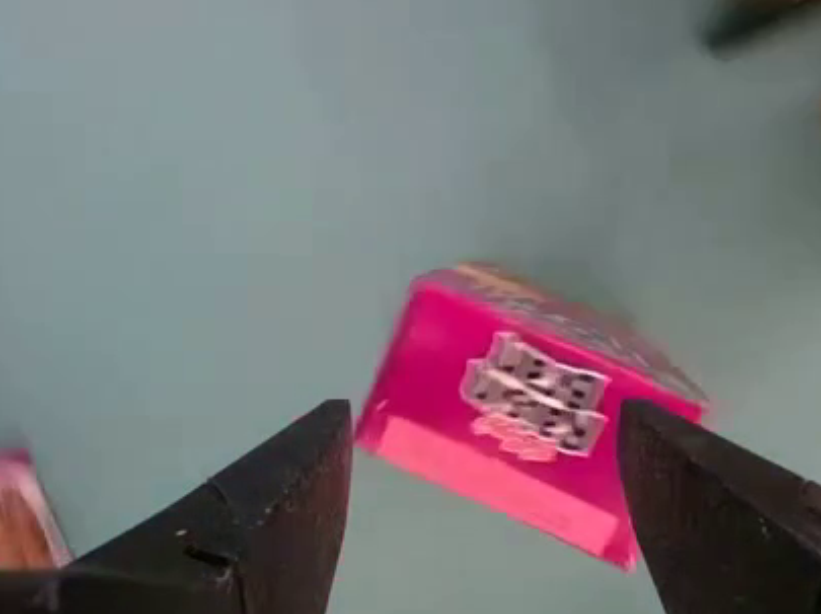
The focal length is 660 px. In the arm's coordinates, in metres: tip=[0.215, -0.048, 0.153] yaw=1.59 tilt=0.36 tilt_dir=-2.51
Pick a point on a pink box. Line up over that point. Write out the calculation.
Pink box: at (511, 369)
Where the gripper would land: (524, 404)
Error right in the image ≈ -0.003 m
Error up in the image ≈ 0.007 m
Image right, in the arm's axes = (cos(yaw), sin(yaw)) = (cos(1.59), sin(1.59)) = (-0.019, 1.000)
Image up, in the arm's axes = (-sin(yaw), cos(yaw)) = (-1.000, -0.019)
Move = error right × image right + error up × image up = -0.003 × (-0.019, 1.000) + 0.007 × (-1.000, -0.019) = (-0.007, -0.003) m
Target = tip + move = (0.215, -0.048) + (-0.007, -0.003) = (0.208, -0.051) m
Length of the move = √((-0.007)² + (-0.003)²) = 0.008 m
Already lined up (within 0.02 m)? 0.008 < 0.02, so yes
